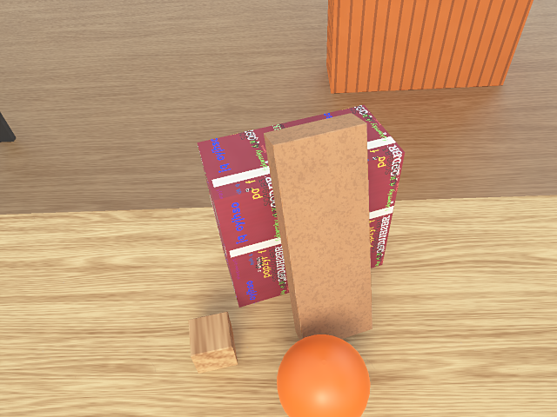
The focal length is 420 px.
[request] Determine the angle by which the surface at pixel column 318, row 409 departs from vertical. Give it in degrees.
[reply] 39°
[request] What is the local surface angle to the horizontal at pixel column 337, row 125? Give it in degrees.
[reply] 15°
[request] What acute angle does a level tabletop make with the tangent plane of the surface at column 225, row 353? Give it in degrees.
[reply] 89°
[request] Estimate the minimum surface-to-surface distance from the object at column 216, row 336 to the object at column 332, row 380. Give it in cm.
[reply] 3.5cm
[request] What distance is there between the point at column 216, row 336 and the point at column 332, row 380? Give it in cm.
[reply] 8.9cm
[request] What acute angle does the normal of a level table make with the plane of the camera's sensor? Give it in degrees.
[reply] 46°
